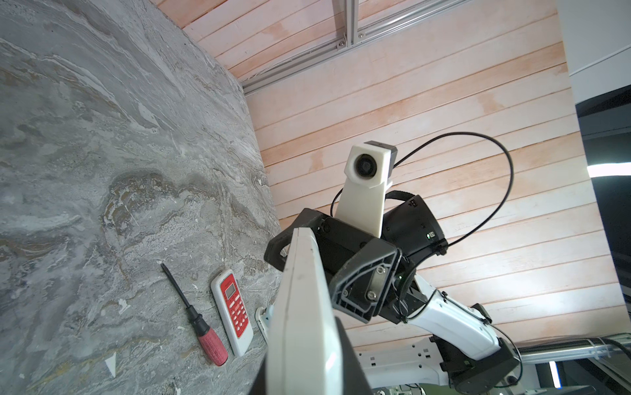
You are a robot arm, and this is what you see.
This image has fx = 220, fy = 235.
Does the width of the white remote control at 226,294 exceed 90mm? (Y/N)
N.
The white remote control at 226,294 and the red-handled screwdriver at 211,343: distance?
73mm.
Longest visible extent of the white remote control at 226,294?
137mm.
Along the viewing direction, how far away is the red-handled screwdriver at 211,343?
314mm.
